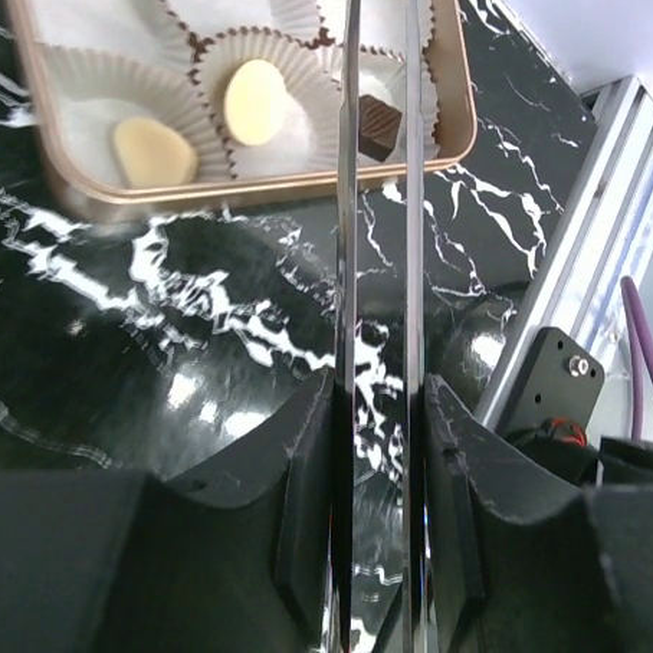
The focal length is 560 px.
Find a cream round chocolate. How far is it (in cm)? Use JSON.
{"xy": [256, 91], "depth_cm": 25.5}
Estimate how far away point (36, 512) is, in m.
0.03
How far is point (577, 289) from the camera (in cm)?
40.1
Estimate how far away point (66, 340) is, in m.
0.23
